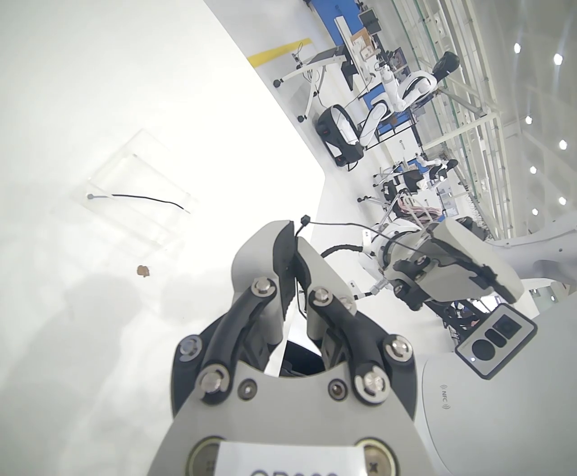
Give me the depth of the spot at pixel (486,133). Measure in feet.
From where the picture was taken, the spot at pixel (486,133) is about 14.3 feet away.

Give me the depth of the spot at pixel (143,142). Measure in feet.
From where the picture was taken, the spot at pixel (143,142) is about 0.9 feet away.

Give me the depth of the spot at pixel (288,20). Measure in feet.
From where the picture was taken, the spot at pixel (288,20) is about 9.8 feet away.

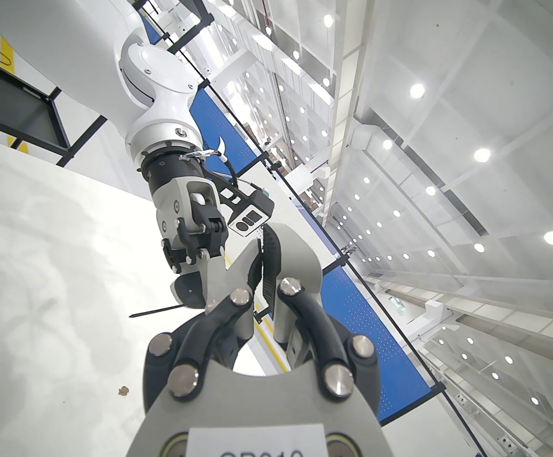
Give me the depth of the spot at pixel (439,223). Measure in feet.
From where the picture was taken, the spot at pixel (439,223) is about 15.7 feet away.

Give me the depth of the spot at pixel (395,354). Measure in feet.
From where the picture was taken, the spot at pixel (395,354) is about 5.6 feet away.

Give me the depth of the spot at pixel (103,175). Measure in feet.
From where the picture was taken, the spot at pixel (103,175) is about 5.2 feet away.

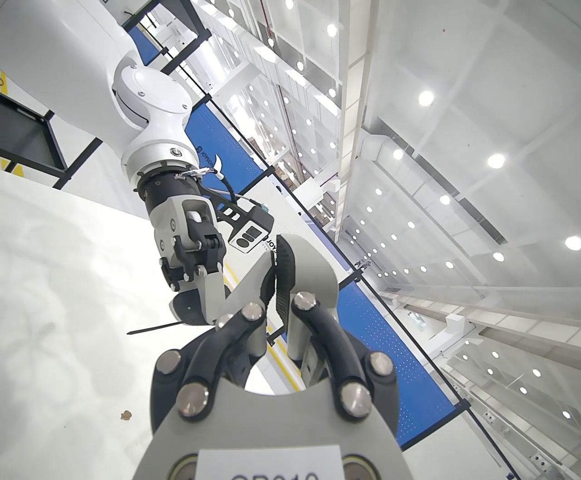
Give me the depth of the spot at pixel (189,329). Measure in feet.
From where the picture was taken, the spot at pixel (189,329) is about 1.5 feet away.

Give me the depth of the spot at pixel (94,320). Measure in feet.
From where the picture was taken, the spot at pixel (94,320) is about 1.0 feet away.

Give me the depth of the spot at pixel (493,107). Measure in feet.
From where the picture was taken, the spot at pixel (493,107) is about 9.3 feet away.

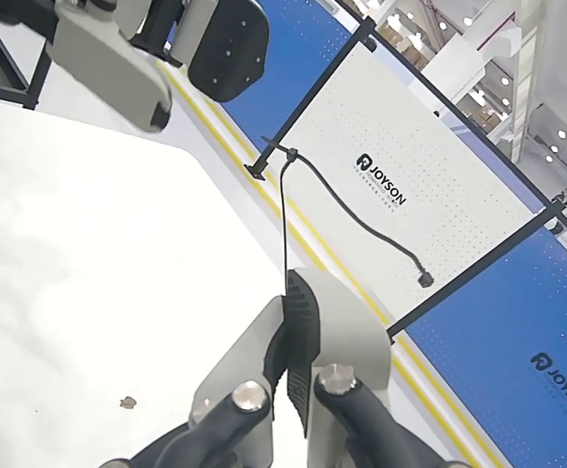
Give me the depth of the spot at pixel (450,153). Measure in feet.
From where the picture was taken, the spot at pixel (450,153) is about 5.7 feet away.

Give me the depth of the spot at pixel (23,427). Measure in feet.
From where the picture was taken, the spot at pixel (23,427) is about 0.8 feet away.

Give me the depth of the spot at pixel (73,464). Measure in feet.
From where the picture was taken, the spot at pixel (73,464) is about 0.8 feet away.

